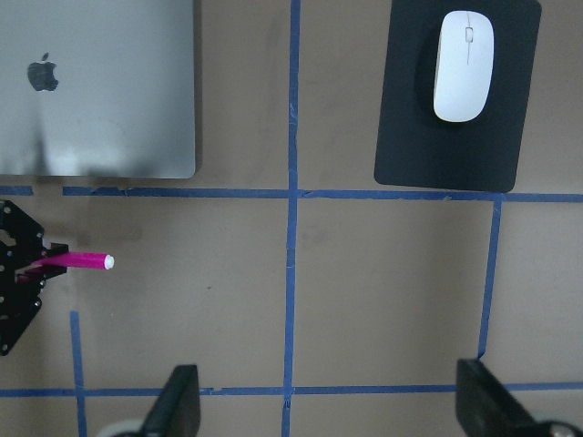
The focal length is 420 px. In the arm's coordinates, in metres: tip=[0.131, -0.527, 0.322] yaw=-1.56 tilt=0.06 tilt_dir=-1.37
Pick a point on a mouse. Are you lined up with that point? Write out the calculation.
Mouse: at (465, 63)
Where the gripper would land: (289, 241)
Error right in the picture ≈ 0.185 m
Error up in the picture ≈ 0.185 m
Picture right, in the arm's axes = (cos(yaw), sin(yaw)) = (cos(-1.56), sin(-1.56)) = (0.011, -1.000)
Picture up, in the arm's axes = (-sin(yaw), cos(yaw)) = (1.000, 0.011)
Move = error right · picture right + error up · picture up = 0.185 · (0.011, -1.000) + 0.185 · (1.000, 0.011) = (0.187, -0.183) m
Goal = tip + move = (0.131, -0.527) + (0.187, -0.183) = (0.318, -0.710) m
Distance to move = √(0.187² + (-0.183)²) = 0.262 m
Lined up (within 0.02 m)? 0.262 ≥ 0.02, so no
